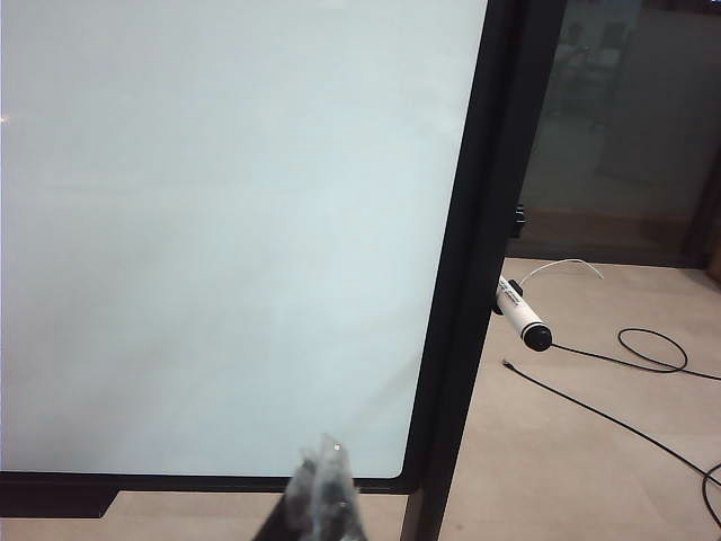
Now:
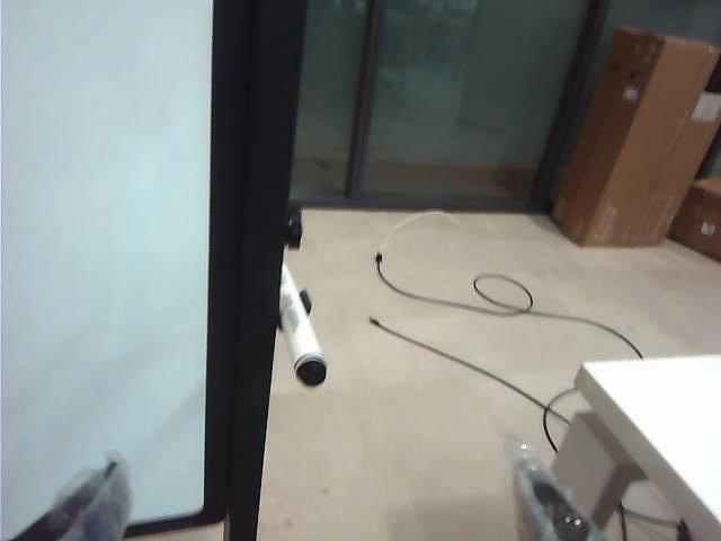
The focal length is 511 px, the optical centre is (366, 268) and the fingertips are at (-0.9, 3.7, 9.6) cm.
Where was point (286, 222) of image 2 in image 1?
[514, 212]
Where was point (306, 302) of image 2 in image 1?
[517, 288]
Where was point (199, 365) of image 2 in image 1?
[417, 338]
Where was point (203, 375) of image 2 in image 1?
[420, 347]
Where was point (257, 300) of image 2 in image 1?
[481, 281]
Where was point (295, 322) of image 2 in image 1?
[516, 300]
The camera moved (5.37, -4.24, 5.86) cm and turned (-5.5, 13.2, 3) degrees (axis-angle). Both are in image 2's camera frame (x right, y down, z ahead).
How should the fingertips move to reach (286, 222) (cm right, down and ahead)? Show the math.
Match in image 1: (514, 212)
Lens distortion: small
Without the rotation = (514, 212) rotated by (5.5, -13.2, -3) degrees = (389, 160)
Shift in x = 389 - 286 = 103 px
Pixels from centre = 389 - 366 = 23 px
Depth = (focal length · move right - pixels from centre · move ahead) / shift = (511 · 5.37 - 23 · 5.86) / 103 = (2744.07 - 134.78) / 103 = 2609.29 / 103 = 25.3 cm
Right of the camera = (x - centre x) · depth / focal length = (286 - 366) · 25.3 / 511 = -4.0 cm
Down from the camera = (y - centre y) · depth / focal length = (222 - 268) · 25.3 / 511 = -2.3 cm
Offset = (right, down, depth) - fingertips = (-4.0, -2.3, 25.3) - (-0.9, 3.7, 9.6) = (-3.1, -6.0, 15.7) cm
Would the fingertips close on that exact spot? no
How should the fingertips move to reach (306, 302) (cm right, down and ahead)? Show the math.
Match in image 1: (517, 288)
Lens distortion: small
Without the rotation = (517, 288) rotated by (5.5, -13.2, -3) degrees = (395, 234)
Shift in x = 395 - 306 = 89 px
Pixels from centre = 395 - 366 = 29 px
Depth = (focal length · move right - pixels from centre · move ahead) / shift = (511 · 5.37 - 29 · 5.86) / 89 = (2744.07 - 169.94) / 89 = 2574.13 / 89 = 28.9 cm
Right of the camera = (x - centre x) · depth / focal length = (306 - 366) · 28.9 / 511 = -3.4 cm
Down from the camera = (y - centre y) · depth / focal length = (302 - 268) · 28.9 / 511 = 1.9 cm
Offset = (right, down, depth) - fingertips = (-3.4, 1.9, 28.9) - (-0.9, 3.7, 9.6) = (-2.5, -1.8, 19.3) cm
Would the fingertips close on that exact spot? no
